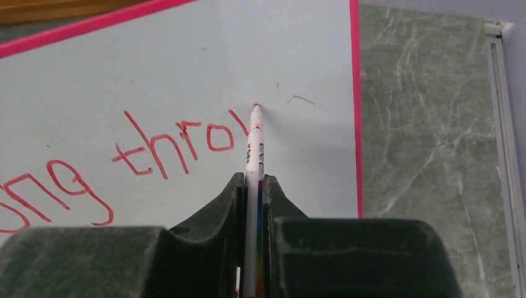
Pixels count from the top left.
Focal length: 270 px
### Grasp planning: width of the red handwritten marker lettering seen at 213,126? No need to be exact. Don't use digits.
two centimetres

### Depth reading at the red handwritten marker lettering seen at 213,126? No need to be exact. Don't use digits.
nineteen centimetres

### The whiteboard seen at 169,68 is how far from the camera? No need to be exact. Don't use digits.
sixteen centimetres

